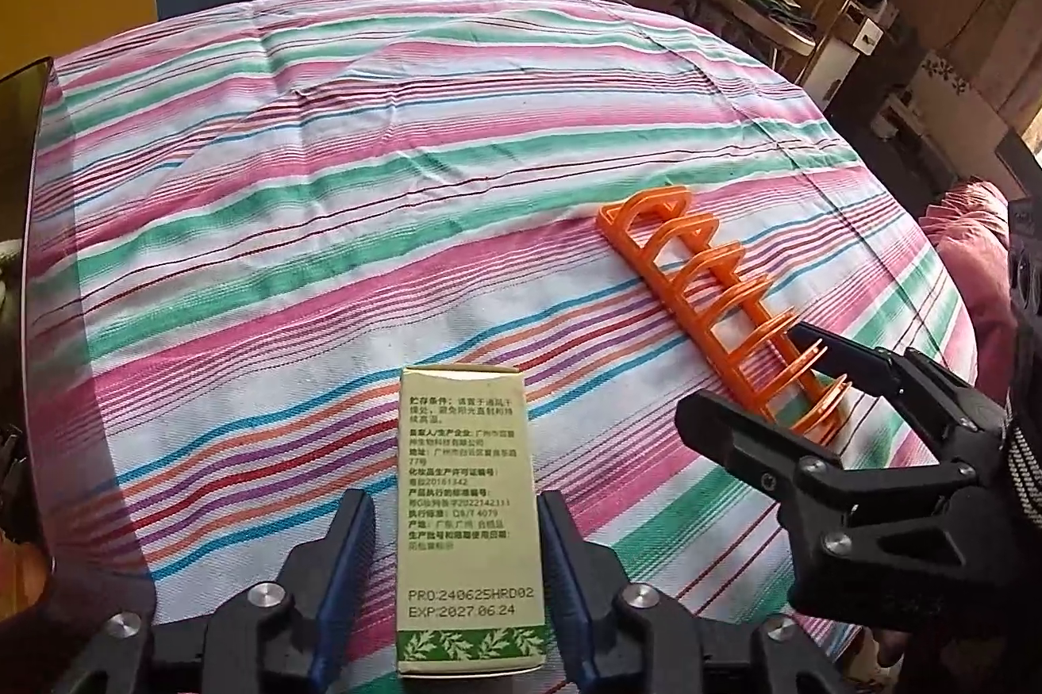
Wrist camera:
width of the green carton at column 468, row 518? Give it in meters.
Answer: 0.030 m
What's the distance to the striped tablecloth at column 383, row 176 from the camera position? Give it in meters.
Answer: 0.198 m
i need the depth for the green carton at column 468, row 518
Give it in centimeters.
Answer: 9.9 cm
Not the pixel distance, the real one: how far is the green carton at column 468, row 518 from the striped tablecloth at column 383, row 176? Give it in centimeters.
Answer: 15.6 cm
